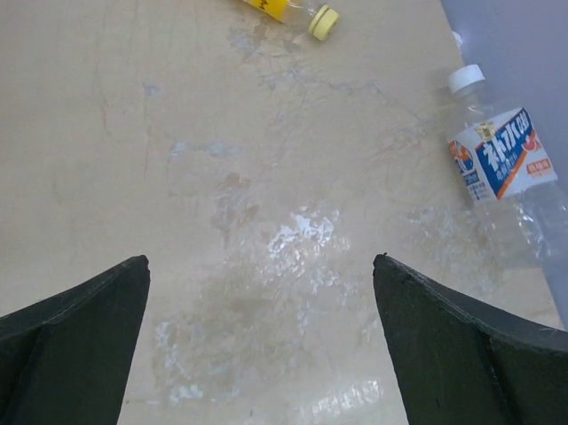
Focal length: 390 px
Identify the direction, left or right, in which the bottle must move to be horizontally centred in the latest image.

left

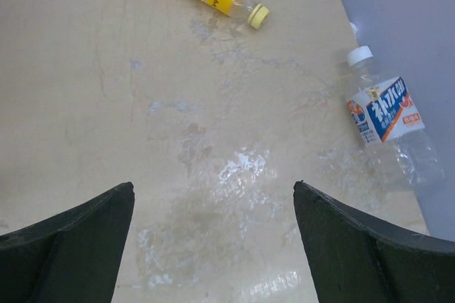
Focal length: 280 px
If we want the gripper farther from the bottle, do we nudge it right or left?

left

